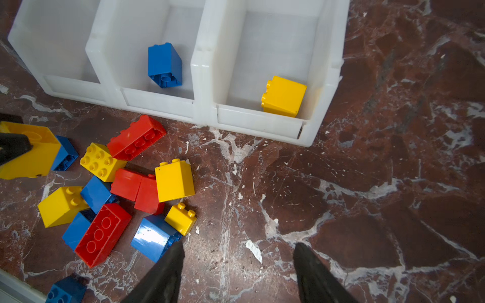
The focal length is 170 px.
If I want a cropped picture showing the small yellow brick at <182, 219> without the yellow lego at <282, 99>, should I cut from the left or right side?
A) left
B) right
B
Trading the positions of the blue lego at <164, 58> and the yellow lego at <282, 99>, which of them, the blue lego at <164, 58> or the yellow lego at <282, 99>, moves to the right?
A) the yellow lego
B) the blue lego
B
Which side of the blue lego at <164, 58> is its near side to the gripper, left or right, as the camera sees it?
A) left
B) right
B
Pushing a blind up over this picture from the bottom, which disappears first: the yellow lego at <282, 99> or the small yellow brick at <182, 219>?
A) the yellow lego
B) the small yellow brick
B
